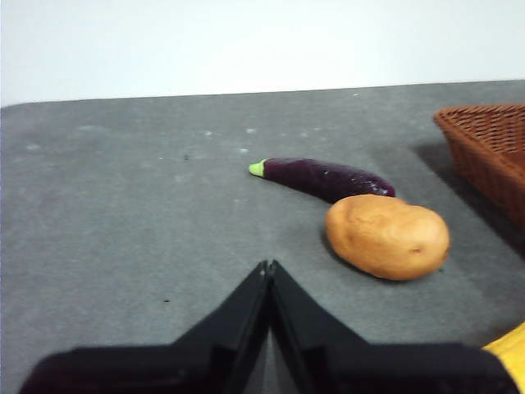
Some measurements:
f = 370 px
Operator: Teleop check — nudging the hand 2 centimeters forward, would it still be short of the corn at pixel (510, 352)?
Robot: yes
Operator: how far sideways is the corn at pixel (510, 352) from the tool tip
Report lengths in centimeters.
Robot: right by 13.0 centimeters
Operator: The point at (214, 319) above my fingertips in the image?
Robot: no
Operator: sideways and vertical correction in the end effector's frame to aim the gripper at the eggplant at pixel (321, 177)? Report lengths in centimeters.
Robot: right by 5.5 centimeters and down by 4.4 centimeters
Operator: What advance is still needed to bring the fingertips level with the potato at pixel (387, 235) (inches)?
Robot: 5.1 inches
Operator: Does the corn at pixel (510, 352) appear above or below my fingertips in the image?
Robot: below
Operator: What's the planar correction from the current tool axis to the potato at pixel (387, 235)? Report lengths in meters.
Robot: right by 0.086 meters and down by 0.048 meters
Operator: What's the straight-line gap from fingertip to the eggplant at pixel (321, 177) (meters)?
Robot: 0.265 meters
